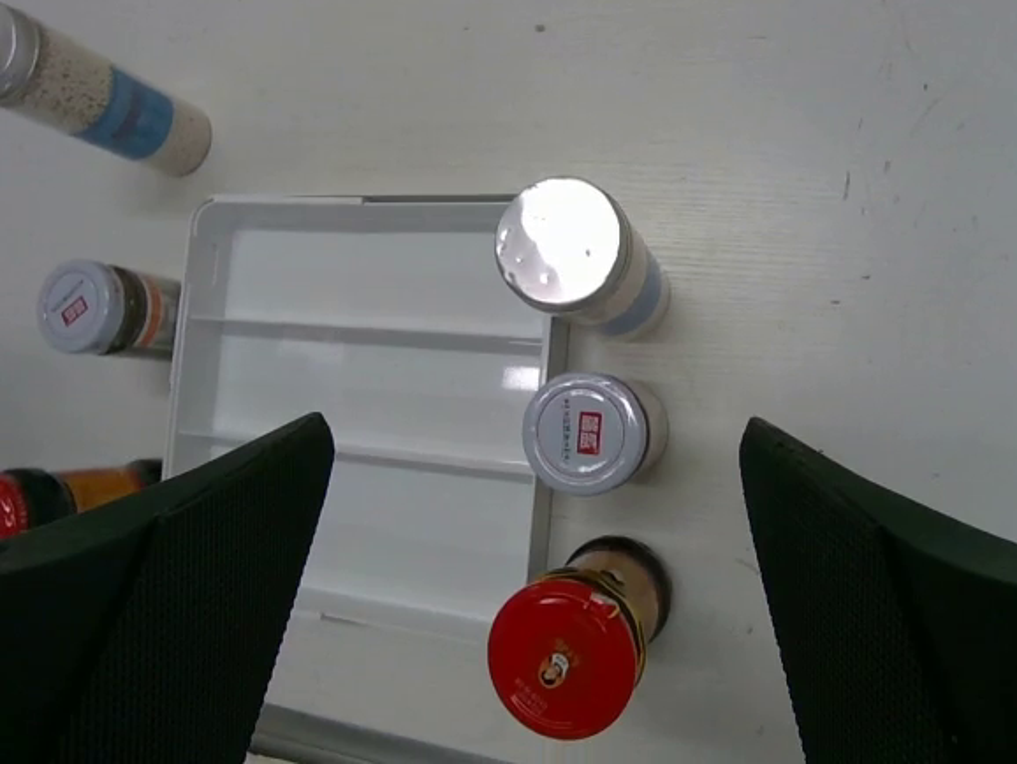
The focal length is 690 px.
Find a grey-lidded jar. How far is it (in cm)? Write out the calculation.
Pixel: (572, 257)
Edge pixels: (558, 315), (615, 202)
Apparent size = sqrt((615 - 558)**2 + (315 - 202)**2) = 127 px
Actual size ~ 5.4 cm
Distance from the camera = focal length * actual size / apparent size = 690 * 5.4 / 127 = 29.3 cm
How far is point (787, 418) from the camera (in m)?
0.402
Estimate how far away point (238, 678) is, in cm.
10.9
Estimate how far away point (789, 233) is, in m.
0.410
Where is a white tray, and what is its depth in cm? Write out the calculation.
Pixel: (361, 310)
Edge pixels: (345, 617), (382, 198)
Apparent size = sqrt((382 - 345)**2 + (617 - 198)**2) = 421 px
Actual size ~ 28.2 cm
Distance from the camera = focal length * actual size / apparent size = 690 * 28.2 / 421 = 46.2 cm
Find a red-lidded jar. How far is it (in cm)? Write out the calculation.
Pixel: (572, 632)
Edge pixels: (511, 598), (643, 665)
Apparent size = sqrt((643 - 511)**2 + (665 - 598)**2) = 148 px
Actual size ~ 6.2 cm
Distance from the camera = focal length * actual size / apparent size = 690 * 6.2 / 148 = 28.9 cm
